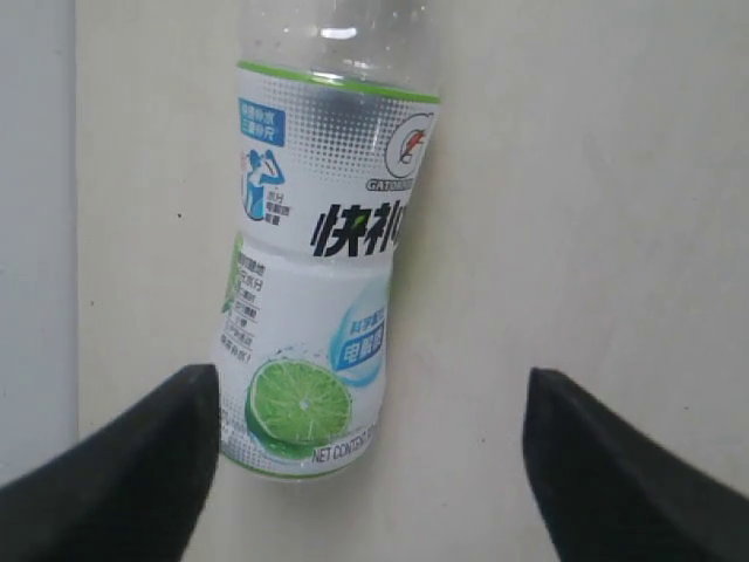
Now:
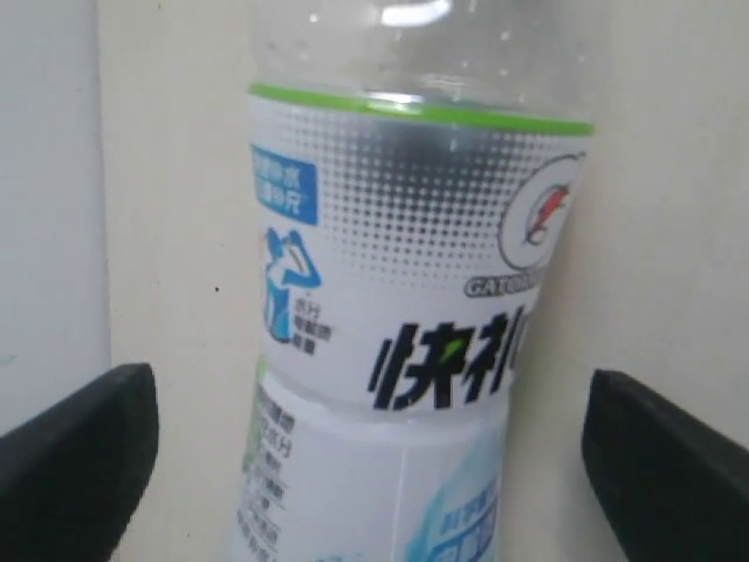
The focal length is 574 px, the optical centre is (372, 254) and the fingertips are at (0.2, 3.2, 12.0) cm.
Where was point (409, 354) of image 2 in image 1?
[334, 222]
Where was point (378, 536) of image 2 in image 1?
[314, 333]
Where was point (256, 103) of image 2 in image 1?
[247, 74]
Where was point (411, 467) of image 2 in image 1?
[334, 291]
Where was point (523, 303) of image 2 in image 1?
[399, 199]
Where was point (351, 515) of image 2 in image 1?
[298, 321]
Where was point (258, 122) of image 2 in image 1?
[246, 85]
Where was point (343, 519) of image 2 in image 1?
[293, 323]
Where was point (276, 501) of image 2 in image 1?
[251, 319]
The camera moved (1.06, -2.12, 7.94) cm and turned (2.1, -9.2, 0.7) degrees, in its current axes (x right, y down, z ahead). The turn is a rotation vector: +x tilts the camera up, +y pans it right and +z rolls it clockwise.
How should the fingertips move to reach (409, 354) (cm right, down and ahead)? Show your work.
Match in image 1: (334, 222)
Lens distortion: small
Without the rotation = (334, 222) rotated by (-2.1, 9.2, -0.7) degrees = (426, 243)
Disparity in y = 243 - 354 = -111 px
Pixels from centre = 243 - 254 = -11 px
Depth = (focal length * move down - pixels from centre * move ahead) / disparity = (574 * (-2.12) - (-11) * 7.94) / (-111) = (-1216.88 - (-87.34)) / (-111) = -1129.54 / (-111) = 10.2 cm
Right of the camera = (x - centre x) * depth / focal length = (409 - 372) * 10.2 / 574 = 0.7 cm
Down from the camera = (y - centre y) * depth / focal length = (354 - 254) * 10.2 / 574 = 1.8 cm
From the fingertips = (right, down, depth) - fingertips = (0.7, 1.8, 10.2) - (0.2, 3.2, 12.0) = (0.5, -1.4, -1.8) cm
Between the fingers? no
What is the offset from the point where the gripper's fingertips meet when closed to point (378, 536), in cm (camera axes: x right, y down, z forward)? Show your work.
Match in image 1: (314, 333)
Lens distortion: small
Without the rotation = (314, 333) rotated by (-2.1, 9.2, -0.7) degrees = (407, 354)
Disparity in y = 354 - 536 = -182 px
Pixels from centre = 354 - 254 = 100 px
Depth = (focal length * move down - pixels from centre * move ahead) / disparity = (574 * (-2.12) - 100 * 7.94) / (-182) = (-1216.88 - 794) / (-182) = -2010.88 / (-182) = 11.0 cm
Right of the camera = (x - centre x) * depth / focal length = (378 - 372) * 11.0 / 574 = 0.1 cm
Down from the camera = (y - centre y) * depth / focal length = (536 - 254) * 11.0 / 574 = 5.4 cm
From the fingertips = (right, down, depth) - fingertips = (0.1, 5.4, 11.0) - (0.2, 3.2, 12.0) = (-0.1, 2.2, -1.0) cm
Between the fingers? maybe
